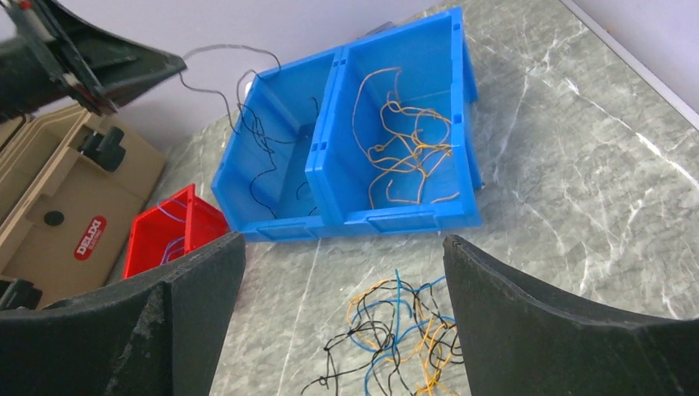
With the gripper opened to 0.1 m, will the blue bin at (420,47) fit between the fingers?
No.
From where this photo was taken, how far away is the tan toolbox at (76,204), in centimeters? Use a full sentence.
In camera coordinates, the tan toolbox at (76,204) has a depth of 57.4 cm.
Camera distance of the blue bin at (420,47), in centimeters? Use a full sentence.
The z-distance from the camera to the blue bin at (420,47) is 44.2 cm.
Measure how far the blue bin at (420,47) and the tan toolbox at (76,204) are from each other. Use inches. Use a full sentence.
Going straight from the blue bin at (420,47) to the tan toolbox at (76,204) covers 23.0 in.
